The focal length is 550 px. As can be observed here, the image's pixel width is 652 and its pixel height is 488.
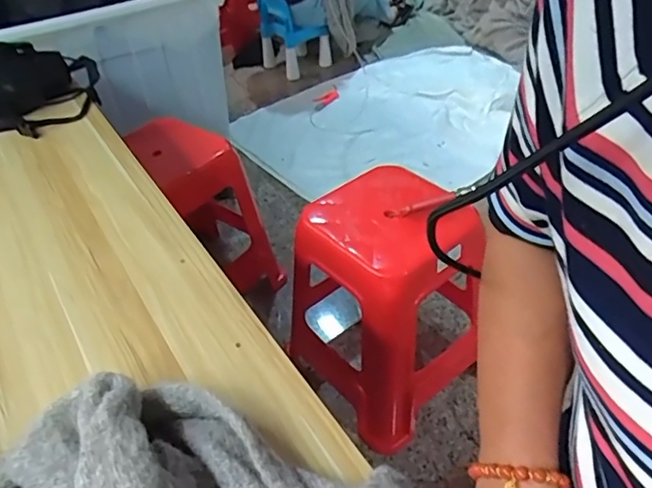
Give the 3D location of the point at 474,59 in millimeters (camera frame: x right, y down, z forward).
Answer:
(724, -901, 2685)

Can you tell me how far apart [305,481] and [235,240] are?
4.746ft

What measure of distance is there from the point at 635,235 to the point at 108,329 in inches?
24.12

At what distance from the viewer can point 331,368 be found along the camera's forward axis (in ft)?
4.400

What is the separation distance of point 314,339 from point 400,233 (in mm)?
396

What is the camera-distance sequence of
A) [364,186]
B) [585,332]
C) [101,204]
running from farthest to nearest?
1. [364,186]
2. [101,204]
3. [585,332]

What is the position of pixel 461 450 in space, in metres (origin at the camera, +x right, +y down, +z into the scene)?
(0.308, 0.470, 1.256)

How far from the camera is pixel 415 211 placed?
1120 mm

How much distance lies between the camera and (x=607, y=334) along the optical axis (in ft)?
0.796

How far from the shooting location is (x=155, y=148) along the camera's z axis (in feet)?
4.463

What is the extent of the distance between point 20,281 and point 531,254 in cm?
65.2

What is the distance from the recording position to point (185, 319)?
68.4cm

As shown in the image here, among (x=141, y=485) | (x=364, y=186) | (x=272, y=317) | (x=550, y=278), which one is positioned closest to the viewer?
(x=550, y=278)

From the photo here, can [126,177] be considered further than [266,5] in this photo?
No

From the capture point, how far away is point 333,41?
2.749 metres

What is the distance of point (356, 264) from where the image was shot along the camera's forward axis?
1.095m

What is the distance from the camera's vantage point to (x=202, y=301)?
2.344 feet

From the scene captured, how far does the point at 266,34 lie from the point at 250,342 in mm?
2375

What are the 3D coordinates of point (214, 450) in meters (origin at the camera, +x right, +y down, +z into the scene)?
(-0.102, 0.189, 0.506)

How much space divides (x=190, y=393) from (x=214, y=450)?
7.4cm

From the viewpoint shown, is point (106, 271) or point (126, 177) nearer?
point (106, 271)

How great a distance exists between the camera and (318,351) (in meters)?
1.354

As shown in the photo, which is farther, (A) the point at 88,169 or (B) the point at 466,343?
(B) the point at 466,343
